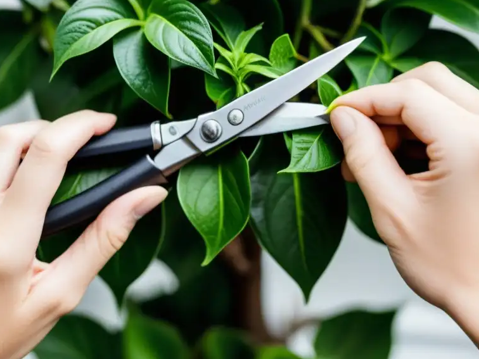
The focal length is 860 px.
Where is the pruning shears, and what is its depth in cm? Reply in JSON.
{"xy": [195, 138], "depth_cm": 44.3}
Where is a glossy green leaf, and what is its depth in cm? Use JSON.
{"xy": [296, 214], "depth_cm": 46.4}
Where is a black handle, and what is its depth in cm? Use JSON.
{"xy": [101, 196], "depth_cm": 44.2}
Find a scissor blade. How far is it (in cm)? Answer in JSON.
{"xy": [263, 100], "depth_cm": 43.7}
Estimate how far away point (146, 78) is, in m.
0.423
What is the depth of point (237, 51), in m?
0.430
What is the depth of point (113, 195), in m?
0.444
